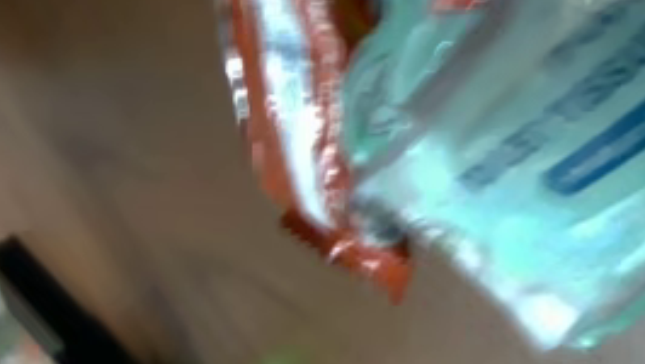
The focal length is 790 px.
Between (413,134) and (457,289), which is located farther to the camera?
(457,289)

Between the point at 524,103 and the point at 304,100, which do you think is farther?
the point at 304,100

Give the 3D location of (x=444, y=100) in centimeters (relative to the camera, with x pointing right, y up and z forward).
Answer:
(1.5, 1.0, 9.3)

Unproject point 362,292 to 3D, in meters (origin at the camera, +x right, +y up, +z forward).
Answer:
(0.012, -0.032, 0.230)

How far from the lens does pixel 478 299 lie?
0.187m

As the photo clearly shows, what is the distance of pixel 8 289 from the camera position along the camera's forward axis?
0.558m

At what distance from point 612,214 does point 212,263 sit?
23.5 cm

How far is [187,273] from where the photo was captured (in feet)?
1.105

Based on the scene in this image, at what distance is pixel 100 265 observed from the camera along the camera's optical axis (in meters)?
0.432

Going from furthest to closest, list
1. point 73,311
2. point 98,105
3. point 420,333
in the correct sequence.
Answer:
point 73,311 > point 98,105 > point 420,333

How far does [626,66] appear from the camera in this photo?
75 millimetres

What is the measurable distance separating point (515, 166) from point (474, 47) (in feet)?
0.051

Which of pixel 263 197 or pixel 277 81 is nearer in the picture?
pixel 277 81

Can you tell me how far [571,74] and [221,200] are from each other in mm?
203

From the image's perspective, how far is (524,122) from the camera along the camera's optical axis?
87mm

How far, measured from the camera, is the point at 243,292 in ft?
0.987

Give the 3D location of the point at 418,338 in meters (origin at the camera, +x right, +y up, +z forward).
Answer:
(0.027, -0.043, 0.219)

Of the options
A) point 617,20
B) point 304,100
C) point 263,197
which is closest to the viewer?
point 617,20

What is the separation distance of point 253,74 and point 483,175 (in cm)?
8.2

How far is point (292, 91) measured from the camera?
15.9 cm

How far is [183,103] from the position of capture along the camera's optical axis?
0.849 feet

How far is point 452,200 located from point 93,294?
1.331ft

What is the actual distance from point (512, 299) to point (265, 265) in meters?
0.166
